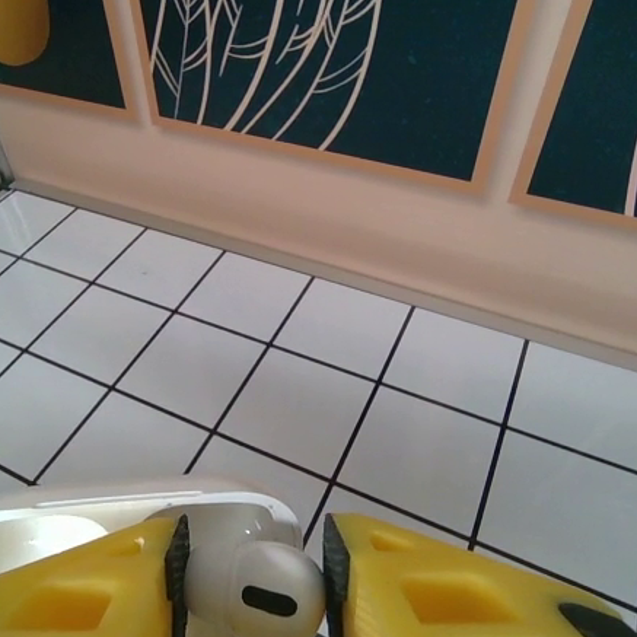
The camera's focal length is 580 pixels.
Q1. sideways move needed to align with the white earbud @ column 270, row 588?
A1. 0.002 m to the right

